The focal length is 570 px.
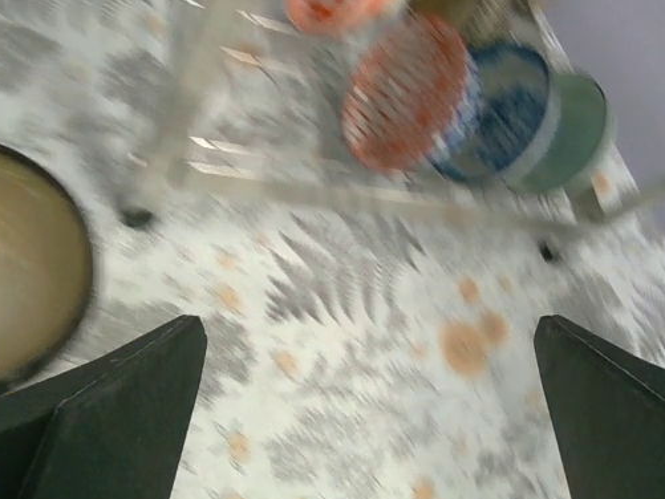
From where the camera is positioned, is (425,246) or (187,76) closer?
(187,76)

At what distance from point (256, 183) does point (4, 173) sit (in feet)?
0.588

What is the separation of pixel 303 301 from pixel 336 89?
21.2 centimetres

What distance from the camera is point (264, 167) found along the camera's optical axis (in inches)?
17.59

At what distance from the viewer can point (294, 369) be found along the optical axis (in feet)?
1.274

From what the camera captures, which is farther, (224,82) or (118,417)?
(224,82)

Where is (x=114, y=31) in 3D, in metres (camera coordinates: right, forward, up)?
(-0.162, 0.440, 0.164)

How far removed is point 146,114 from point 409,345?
25.8 cm

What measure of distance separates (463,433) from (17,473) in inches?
15.41

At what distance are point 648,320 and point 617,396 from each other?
1.843 ft

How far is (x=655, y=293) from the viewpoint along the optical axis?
601 millimetres

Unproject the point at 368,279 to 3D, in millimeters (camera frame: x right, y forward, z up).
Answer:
(29, 445, -23)

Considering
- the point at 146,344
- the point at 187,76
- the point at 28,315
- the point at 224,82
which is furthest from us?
the point at 224,82

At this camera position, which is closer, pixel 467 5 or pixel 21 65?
pixel 21 65

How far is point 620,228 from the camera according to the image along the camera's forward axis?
2.044 feet

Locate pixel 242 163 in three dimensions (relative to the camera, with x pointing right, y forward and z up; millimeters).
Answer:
(-67, 440, 65)

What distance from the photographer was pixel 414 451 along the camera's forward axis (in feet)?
1.314

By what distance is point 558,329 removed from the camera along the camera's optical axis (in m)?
0.130

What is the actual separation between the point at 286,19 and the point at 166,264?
0.895 ft

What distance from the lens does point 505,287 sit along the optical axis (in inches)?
19.93

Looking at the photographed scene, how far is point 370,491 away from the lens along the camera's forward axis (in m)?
0.375

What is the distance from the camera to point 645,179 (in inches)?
28.83

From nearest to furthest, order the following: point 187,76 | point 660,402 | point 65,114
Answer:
point 660,402 < point 187,76 < point 65,114
